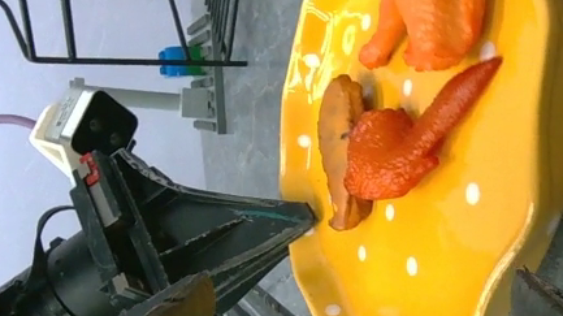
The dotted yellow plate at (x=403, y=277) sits 8.8 centimetres from the gripper's fingertips.
